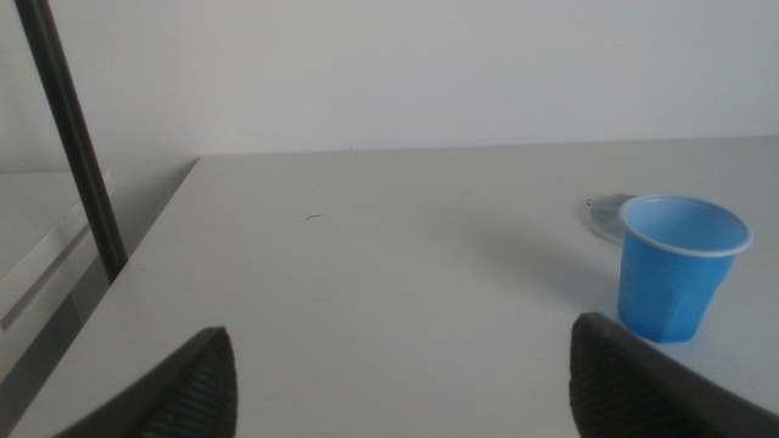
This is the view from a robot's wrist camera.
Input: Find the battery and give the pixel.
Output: I can't see the battery here.
Input: At which pixel can you see the cup, and how far away, in m?
Output: (676, 268), 0.31 m
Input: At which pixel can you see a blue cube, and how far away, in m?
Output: I can't see the blue cube here.
Input: Point to a dark upright pole.
Output: (73, 135)
